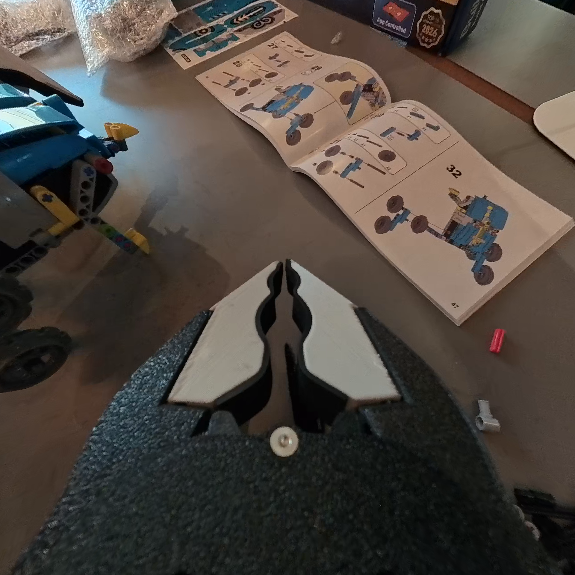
Checking: how far is the grey tabletop at (217, 174) from the red peg at (497, 340)? In millimeters, please. Answer: 251 millimeters
Which lies at the greater depth: the red peg at (497, 340) or the open booklet at (389, 186)? Answer: The open booklet
So how far away from us is the grey tabletop at (217, 174) in this picture? In millimeters, please. Answer: 225 millimeters
Estimate how far from the lens the toy vehicle at (37, 174) is. In millimeters, please. Answer: 123 millimeters
Measure how far the open booklet at (389, 186) and the toy vehicle at (37, 174) are from each other. In millimeters, please. Answer: 222 millimeters
How far is pixel (379, 249) from where the picture was taken? In millimeters, please. Answer: 181 millimeters
